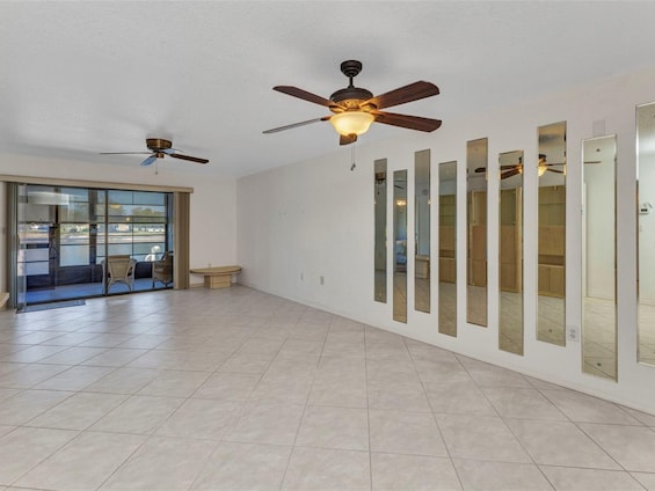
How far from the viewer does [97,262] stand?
6815 mm

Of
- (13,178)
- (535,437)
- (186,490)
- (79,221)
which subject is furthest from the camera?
(79,221)

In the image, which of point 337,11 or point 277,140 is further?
point 277,140

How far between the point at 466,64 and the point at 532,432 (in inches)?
103

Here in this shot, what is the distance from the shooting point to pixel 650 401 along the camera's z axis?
2509mm

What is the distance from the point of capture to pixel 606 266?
2.74 meters

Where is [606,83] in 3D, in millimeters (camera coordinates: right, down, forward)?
(2217, -1284, 2715)

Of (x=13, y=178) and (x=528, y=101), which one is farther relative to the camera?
(x=13, y=178)

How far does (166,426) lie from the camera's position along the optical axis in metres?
2.30

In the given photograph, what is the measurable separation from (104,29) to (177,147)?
10.2 ft

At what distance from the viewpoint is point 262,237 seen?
283 inches

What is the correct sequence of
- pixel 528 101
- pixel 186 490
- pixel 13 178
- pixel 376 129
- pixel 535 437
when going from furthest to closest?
pixel 13 178 > pixel 376 129 > pixel 528 101 > pixel 535 437 > pixel 186 490

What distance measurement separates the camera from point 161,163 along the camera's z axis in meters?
6.46

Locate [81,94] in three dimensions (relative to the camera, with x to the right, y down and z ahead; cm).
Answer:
(-222, -137, 305)

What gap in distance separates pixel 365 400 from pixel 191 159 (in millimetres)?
3754

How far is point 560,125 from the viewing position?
2961 mm

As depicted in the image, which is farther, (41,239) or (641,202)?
(41,239)

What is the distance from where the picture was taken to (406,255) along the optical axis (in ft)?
14.1

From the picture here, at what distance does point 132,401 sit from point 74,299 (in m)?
4.91

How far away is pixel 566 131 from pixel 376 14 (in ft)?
6.76

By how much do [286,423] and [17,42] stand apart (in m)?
3.11

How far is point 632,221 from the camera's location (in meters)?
2.59

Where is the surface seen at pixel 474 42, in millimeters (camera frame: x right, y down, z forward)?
(961, -1329, 2227)
